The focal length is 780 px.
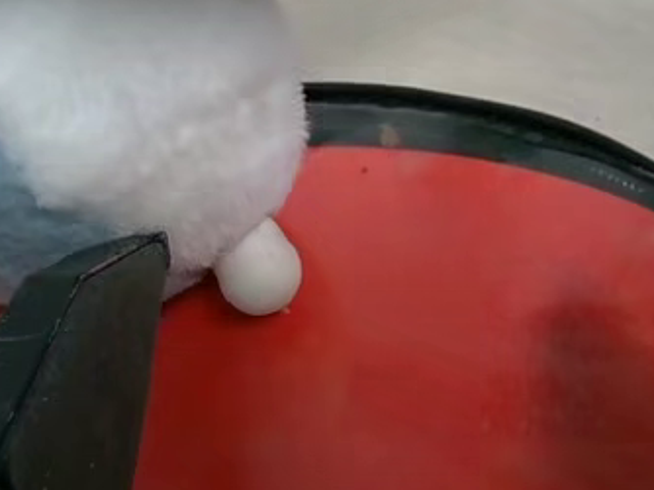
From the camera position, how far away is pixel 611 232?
0.471 feet

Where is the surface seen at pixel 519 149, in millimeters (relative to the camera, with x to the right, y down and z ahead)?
(41, -20, 162)

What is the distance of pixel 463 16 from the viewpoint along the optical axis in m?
0.219

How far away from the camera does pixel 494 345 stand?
0.129 meters

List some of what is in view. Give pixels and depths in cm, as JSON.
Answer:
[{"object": "little white ball", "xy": [259, 269], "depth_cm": 12.9}]

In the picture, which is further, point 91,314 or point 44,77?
point 44,77

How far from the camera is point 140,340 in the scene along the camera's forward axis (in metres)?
0.092

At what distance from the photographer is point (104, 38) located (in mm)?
107

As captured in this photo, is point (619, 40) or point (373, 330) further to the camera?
point (619, 40)

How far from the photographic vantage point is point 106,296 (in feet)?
0.274

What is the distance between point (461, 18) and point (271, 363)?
0.133 metres

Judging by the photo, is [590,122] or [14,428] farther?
[590,122]

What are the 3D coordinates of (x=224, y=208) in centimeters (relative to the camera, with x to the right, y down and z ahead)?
(-1.6, -0.6, 12.4)

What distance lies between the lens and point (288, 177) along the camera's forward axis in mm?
134

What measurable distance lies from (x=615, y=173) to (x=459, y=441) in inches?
2.94

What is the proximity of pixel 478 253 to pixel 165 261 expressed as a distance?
6.1cm

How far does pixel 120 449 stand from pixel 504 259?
0.266 ft

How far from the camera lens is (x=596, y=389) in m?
0.122
